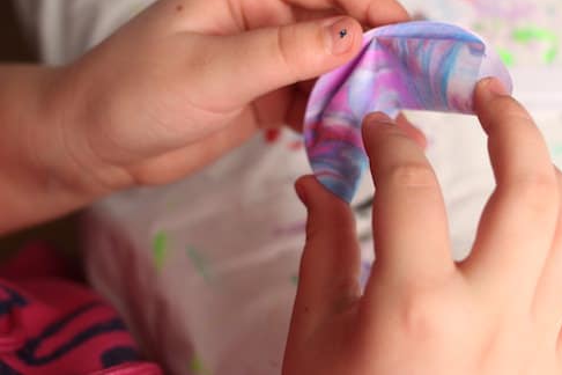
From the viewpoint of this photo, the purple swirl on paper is 35.3 cm away.
